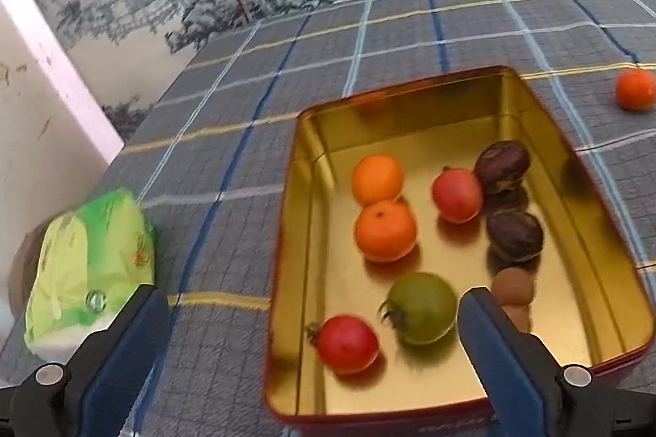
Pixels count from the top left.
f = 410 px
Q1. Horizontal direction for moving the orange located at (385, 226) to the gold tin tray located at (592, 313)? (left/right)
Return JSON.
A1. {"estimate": "right"}

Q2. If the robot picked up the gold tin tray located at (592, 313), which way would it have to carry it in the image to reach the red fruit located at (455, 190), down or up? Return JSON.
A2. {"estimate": "up"}

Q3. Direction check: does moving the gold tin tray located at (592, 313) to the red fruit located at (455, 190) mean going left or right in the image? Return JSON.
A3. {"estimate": "left"}

